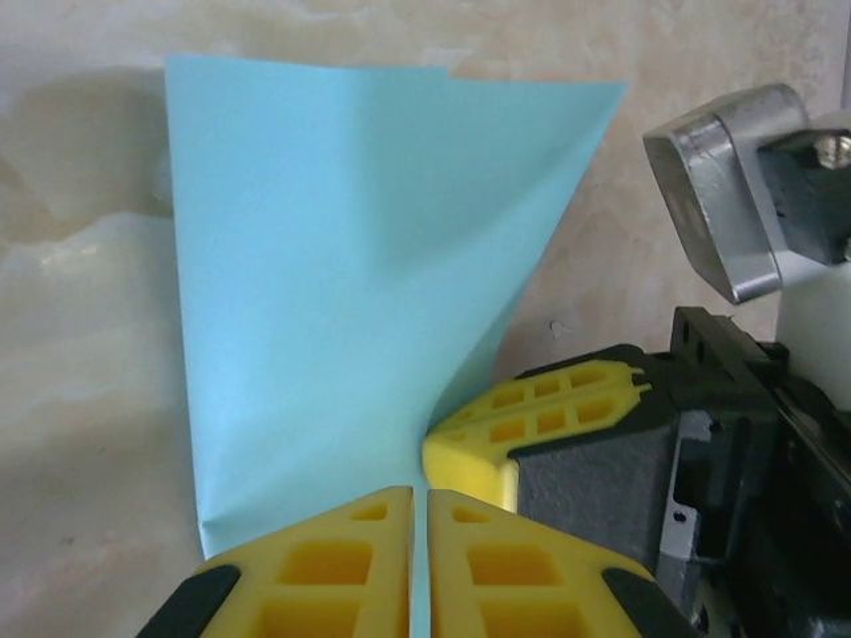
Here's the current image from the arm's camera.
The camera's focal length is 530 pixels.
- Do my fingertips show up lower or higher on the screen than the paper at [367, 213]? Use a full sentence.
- The fingertips are lower in the image.
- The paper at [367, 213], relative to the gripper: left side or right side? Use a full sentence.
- To grasp the paper at [367, 213], the jaws have to slide left.
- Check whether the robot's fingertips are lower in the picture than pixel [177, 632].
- No.
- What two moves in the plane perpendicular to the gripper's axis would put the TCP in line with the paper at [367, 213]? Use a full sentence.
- Move the gripper 1.4 centimeters to the left and 3.9 centimeters up.
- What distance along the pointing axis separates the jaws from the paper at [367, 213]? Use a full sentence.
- In the pointing direction, the distance still to close between the jaws and the paper at [367, 213] is 6.3 centimeters.
